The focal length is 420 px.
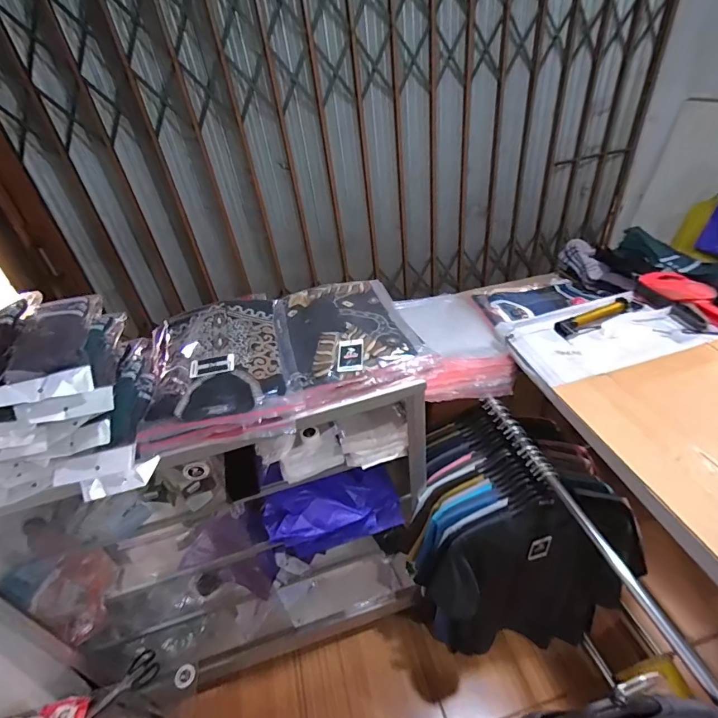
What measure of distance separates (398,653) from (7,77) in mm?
2360

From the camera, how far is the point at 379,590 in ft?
4.538

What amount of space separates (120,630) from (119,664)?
117 mm

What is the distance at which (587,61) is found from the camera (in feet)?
5.784

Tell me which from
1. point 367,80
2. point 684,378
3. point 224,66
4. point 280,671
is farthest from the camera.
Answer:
point 367,80

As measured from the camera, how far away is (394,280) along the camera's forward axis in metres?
2.161

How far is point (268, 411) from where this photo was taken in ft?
2.509

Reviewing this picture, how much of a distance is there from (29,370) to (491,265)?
6.802ft

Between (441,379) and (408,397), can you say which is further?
(441,379)

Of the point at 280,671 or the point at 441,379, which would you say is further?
the point at 280,671

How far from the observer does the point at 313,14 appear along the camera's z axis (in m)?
1.488

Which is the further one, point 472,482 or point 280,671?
point 280,671

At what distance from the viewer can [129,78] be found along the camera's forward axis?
1451mm

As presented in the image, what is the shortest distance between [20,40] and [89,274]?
32.85 inches

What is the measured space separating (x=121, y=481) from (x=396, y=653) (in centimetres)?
112.7

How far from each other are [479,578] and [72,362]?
0.994m

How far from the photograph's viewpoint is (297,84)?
160.8 cm

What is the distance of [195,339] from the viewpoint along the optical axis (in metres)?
0.900

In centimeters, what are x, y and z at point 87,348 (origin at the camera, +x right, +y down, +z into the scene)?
(-46.4, -1.8, 71.3)

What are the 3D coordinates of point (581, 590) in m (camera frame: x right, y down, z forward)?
(0.608, 0.633, 1.141)

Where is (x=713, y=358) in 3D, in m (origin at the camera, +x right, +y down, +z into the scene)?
(0.731, -0.001, 0.859)

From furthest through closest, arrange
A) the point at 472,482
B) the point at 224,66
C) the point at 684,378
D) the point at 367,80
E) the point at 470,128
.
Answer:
1. the point at 470,128
2. the point at 367,80
3. the point at 224,66
4. the point at 472,482
5. the point at 684,378

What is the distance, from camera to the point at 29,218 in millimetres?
1611
